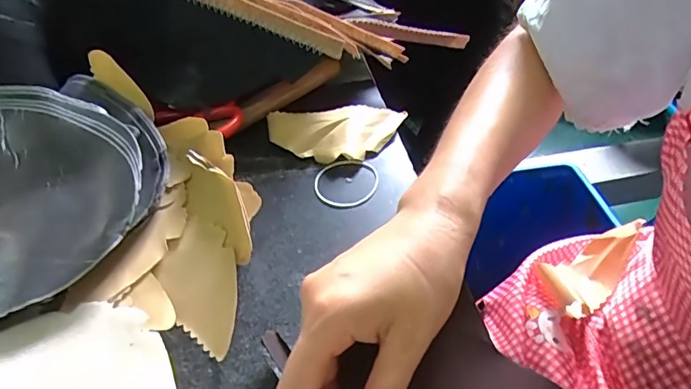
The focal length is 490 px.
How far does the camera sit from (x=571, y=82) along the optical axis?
0.329 m

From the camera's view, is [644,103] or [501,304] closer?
[644,103]

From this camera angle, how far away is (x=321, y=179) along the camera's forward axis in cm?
41.8

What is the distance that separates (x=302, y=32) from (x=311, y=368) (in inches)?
11.77

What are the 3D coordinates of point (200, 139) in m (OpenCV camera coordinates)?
(-0.115, -0.043, 0.391)

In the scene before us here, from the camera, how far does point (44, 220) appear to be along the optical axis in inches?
12.94

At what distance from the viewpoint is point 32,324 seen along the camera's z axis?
0.300 m

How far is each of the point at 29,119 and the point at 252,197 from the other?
18.0 centimetres

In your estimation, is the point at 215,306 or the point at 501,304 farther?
the point at 501,304

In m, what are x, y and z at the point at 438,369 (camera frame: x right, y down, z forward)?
(0.050, 0.093, 0.261)

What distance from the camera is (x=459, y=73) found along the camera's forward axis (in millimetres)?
1218

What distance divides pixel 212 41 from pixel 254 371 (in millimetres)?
312

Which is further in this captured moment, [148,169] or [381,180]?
[381,180]

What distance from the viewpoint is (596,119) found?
344mm

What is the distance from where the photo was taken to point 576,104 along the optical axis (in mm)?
340

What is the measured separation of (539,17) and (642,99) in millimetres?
90

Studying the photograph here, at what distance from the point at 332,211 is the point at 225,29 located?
0.206m

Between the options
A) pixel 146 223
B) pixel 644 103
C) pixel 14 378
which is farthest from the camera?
pixel 146 223

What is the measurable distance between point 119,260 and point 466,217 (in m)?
0.234

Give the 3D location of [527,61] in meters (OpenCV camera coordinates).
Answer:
(0.132, -0.097, 0.357)

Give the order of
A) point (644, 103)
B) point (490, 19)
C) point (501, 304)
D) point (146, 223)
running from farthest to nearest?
point (490, 19) → point (501, 304) → point (146, 223) → point (644, 103)

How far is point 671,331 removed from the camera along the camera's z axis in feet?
1.050

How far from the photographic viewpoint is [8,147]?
14.35 inches
